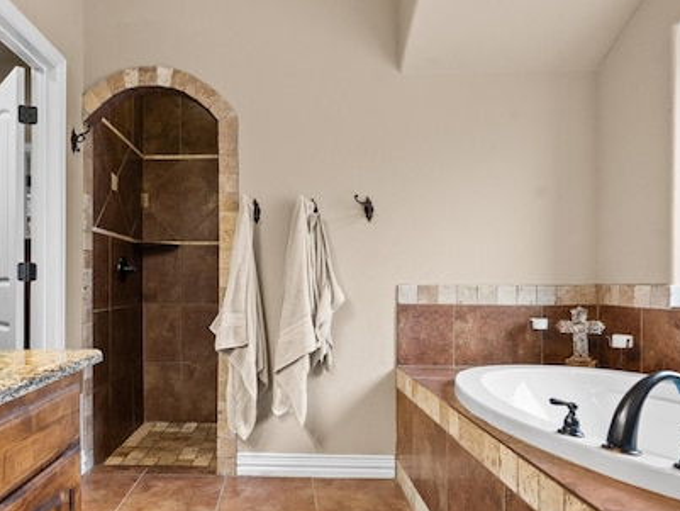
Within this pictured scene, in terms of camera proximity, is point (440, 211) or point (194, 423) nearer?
point (440, 211)

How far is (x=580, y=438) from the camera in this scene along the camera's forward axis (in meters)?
1.24

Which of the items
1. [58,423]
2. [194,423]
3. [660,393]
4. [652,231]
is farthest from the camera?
[194,423]

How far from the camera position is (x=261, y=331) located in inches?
96.1

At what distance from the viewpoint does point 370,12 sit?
8.61 ft

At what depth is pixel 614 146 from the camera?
257 cm

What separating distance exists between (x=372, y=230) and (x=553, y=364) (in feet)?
3.62

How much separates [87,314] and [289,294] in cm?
102

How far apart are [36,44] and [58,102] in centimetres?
27

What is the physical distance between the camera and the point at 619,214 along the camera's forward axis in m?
2.52

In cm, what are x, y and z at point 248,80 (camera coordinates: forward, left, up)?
(254, 48, 88)

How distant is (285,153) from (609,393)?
1744 millimetres

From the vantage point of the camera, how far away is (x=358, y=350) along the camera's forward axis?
8.30 ft

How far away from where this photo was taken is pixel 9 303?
2.02m

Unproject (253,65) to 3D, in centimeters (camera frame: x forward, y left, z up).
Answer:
(255, 45, 96)

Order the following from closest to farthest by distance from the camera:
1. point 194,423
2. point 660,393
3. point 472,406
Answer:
point 472,406 → point 660,393 → point 194,423

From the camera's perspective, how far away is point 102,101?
2.46m

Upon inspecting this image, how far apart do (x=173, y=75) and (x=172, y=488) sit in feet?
6.64

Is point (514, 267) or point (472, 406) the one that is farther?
point (514, 267)

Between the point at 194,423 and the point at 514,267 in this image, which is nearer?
the point at 514,267

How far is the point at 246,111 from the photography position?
252 cm

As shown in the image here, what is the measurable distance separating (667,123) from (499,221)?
2.43 ft

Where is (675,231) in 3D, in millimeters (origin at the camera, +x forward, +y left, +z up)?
(2190, -1296, 85)
